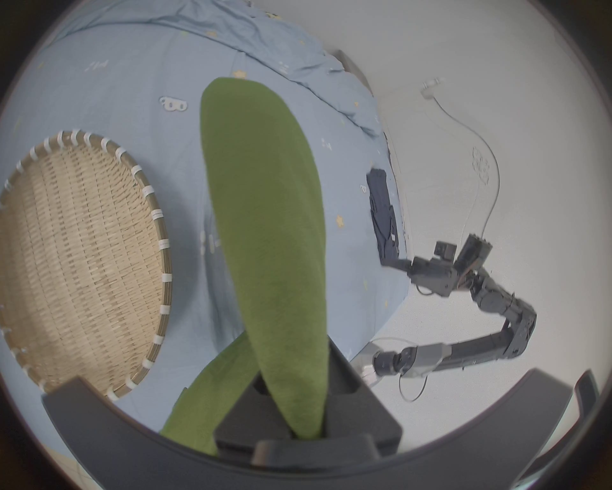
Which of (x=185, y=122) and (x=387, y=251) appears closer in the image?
(x=185, y=122)

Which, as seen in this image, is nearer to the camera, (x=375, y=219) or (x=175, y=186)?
(x=175, y=186)

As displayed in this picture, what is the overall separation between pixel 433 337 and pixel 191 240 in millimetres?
1298

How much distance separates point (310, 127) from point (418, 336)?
128.8 centimetres

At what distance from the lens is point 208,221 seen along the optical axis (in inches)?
8.75

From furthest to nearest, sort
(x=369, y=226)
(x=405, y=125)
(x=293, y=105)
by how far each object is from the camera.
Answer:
1. (x=405, y=125)
2. (x=369, y=226)
3. (x=293, y=105)

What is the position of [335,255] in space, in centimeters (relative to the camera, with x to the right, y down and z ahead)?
(7.8, 2.6, 42.8)

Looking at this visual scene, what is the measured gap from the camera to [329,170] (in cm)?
44.7

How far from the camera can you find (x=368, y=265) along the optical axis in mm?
560

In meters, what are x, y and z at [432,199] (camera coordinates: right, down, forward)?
(0.765, -0.275, 0.832)

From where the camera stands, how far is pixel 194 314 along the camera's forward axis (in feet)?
0.64

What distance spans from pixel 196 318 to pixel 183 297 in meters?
0.04

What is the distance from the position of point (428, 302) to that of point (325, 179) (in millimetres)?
989

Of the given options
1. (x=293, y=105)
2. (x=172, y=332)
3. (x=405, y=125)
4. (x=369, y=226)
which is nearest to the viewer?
(x=172, y=332)

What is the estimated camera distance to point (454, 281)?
216 millimetres

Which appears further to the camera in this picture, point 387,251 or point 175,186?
point 387,251

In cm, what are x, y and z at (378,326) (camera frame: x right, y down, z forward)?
(28.9, 32.5, 58.7)

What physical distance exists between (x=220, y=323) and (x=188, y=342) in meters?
0.06

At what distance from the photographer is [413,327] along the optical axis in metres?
0.91

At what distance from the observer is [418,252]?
2.994ft

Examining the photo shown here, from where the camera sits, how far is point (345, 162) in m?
0.53

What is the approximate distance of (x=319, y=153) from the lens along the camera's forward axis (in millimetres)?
427

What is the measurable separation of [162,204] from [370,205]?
641mm
